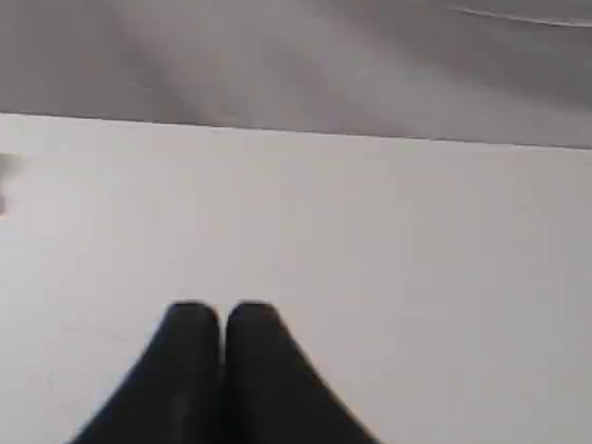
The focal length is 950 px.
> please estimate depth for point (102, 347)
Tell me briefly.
The camera is separated from point (102, 347) by 0.46 m.
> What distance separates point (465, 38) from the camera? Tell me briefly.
The image puts point (465, 38) at a depth of 1.47 m.
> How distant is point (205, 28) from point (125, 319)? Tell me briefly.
The distance of point (125, 319) from point (205, 28) is about 1.04 m.
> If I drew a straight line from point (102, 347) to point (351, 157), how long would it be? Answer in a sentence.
Measured point to point, point (102, 347) and point (351, 157) are 0.26 m apart.
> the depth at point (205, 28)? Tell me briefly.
From the lens, point (205, 28) is about 1.46 m away.
